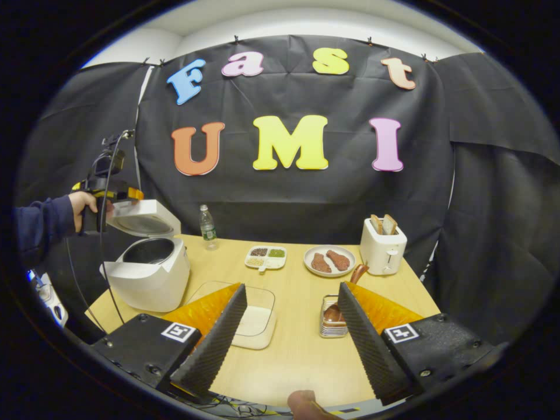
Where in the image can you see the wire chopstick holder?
[332, 326]

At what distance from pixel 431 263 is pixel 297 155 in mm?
1127

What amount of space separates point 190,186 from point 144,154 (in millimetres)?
350

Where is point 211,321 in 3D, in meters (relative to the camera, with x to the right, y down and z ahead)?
(-0.040, 0.071, 0.083)

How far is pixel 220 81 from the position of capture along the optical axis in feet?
2.467

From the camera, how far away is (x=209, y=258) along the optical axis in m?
0.735

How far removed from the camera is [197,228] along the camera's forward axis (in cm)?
98.9

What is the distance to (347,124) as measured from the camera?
808 millimetres

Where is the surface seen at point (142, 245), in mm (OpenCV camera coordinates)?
(-505, 142, 534)

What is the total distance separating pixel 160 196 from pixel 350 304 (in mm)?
1133

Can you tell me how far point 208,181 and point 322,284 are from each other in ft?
2.513

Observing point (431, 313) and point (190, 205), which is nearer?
point (431, 313)

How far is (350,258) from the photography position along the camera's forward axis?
0.684 meters

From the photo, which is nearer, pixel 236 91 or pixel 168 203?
pixel 236 91

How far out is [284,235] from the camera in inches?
37.69

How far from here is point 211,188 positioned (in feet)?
3.046

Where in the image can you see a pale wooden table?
(297, 361)

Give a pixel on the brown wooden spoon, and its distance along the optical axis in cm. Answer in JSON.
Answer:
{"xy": [360, 272], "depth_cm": 39.1}

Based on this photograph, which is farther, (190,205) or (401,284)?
(190,205)

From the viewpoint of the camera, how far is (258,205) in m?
0.929
